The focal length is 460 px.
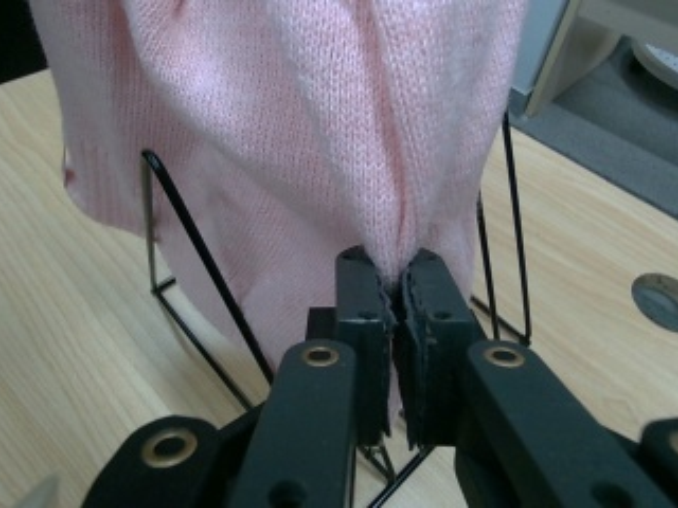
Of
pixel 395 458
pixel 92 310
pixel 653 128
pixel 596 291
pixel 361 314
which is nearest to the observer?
pixel 361 314

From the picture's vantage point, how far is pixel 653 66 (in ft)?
4.821

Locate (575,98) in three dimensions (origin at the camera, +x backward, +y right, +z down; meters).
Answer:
(-1.493, 0.777, -0.513)

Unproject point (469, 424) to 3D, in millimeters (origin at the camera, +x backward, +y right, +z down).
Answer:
(-71, 20, 27)

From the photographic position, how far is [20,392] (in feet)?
0.864

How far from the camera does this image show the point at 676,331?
30.4cm

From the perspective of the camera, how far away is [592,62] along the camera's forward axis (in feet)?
5.073

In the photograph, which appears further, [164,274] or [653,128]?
[653,128]

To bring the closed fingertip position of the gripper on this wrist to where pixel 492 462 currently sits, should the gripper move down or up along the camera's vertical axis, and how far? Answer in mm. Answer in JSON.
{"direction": "down", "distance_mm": 23}

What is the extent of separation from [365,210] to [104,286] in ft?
0.896

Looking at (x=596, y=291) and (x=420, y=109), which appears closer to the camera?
(x=420, y=109)

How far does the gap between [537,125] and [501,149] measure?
1131mm

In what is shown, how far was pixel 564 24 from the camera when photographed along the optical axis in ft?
3.955

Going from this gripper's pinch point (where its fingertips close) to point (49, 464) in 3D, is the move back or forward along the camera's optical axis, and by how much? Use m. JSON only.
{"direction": "forward", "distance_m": 0.129}

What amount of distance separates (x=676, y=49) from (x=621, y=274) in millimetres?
1076

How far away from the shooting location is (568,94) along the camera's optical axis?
1509mm

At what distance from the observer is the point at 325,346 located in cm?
7.3

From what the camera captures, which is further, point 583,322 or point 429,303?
point 583,322

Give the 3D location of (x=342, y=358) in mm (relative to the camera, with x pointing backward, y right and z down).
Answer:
(-69, 1, 16)

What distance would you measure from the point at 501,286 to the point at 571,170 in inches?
6.02

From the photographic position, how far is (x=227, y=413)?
260 millimetres

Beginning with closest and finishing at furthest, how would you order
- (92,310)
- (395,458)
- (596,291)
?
1. (395,458)
2. (92,310)
3. (596,291)

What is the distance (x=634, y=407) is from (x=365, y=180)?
0.271 meters

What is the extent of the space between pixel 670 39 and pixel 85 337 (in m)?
1.349

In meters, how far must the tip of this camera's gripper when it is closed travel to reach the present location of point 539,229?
0.282

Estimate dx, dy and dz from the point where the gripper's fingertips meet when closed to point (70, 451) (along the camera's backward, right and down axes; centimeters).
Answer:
(-13.3, -15.3, 9.9)

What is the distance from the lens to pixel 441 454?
0.251m
